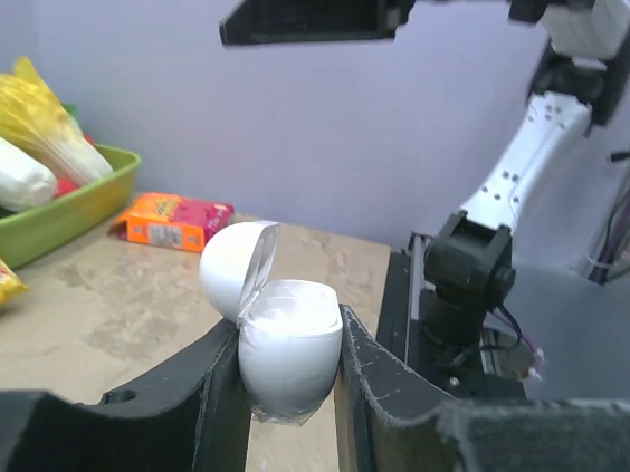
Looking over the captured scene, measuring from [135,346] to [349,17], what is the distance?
37.8cm

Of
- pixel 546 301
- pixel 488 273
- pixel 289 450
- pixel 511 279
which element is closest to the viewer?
pixel 289 450

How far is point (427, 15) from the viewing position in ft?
2.067

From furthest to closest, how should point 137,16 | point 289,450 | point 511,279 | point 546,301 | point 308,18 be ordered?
point 137,16 → point 546,301 → point 511,279 → point 289,450 → point 308,18

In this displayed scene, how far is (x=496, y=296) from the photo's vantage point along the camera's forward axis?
0.428 m

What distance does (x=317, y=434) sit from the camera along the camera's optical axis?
1.241 ft

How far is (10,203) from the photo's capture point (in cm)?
50.6

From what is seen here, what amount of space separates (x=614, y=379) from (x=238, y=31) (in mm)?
532

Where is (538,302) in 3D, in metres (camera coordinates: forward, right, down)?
(0.618, 0.323, 0.097)

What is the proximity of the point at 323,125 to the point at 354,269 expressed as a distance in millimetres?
250

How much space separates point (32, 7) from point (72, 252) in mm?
482

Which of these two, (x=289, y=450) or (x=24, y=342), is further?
(x=24, y=342)

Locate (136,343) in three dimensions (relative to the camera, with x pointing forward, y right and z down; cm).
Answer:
(45.3, -18.6, 11.2)

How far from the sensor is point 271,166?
77.9 centimetres

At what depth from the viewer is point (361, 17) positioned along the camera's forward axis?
0.730 feet

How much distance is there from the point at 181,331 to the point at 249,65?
1.494 ft

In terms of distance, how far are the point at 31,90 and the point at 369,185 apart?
51.1 cm

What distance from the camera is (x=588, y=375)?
48.5cm

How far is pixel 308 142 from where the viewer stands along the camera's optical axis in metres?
0.746

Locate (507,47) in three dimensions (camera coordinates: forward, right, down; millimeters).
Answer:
(623, 276, -270)

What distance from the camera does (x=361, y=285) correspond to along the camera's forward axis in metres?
0.615

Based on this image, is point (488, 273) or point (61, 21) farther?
point (61, 21)

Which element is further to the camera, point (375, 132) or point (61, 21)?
point (61, 21)
